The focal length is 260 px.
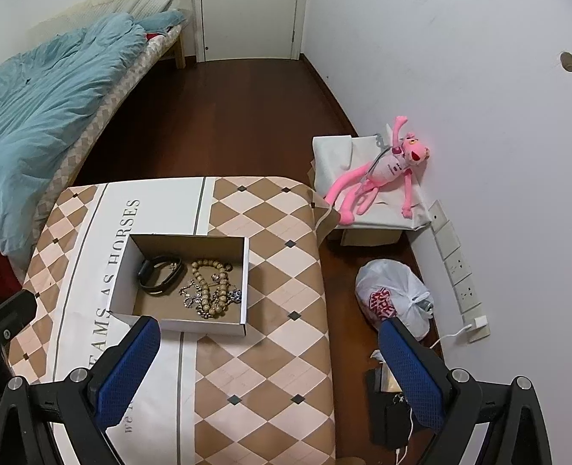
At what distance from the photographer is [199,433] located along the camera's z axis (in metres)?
0.25

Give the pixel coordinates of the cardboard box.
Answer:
(247,282)

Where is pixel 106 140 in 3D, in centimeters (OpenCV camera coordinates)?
(-104.1, -55.9, 121.4)

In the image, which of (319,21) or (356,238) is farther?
(319,21)

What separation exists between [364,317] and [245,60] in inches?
88.99

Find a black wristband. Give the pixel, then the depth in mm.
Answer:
[158,273], 370 mm

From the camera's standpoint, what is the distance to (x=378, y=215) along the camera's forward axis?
2.670 ft

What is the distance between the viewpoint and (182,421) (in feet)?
0.85

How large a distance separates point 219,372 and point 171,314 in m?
0.11

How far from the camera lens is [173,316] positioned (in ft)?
1.11

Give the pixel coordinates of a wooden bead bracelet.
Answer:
(211, 284)

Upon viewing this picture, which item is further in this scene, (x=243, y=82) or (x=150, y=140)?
(x=243, y=82)

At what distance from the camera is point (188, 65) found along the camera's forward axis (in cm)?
190.1

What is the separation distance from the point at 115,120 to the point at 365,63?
150.5cm

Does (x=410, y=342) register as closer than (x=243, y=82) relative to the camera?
Yes

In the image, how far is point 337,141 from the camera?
0.98 m

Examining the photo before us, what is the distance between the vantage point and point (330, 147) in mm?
966

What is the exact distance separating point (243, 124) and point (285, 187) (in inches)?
40.51

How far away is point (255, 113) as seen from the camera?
143.8 centimetres

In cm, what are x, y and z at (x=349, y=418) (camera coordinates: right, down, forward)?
(20.0, 54.7, 62.5)
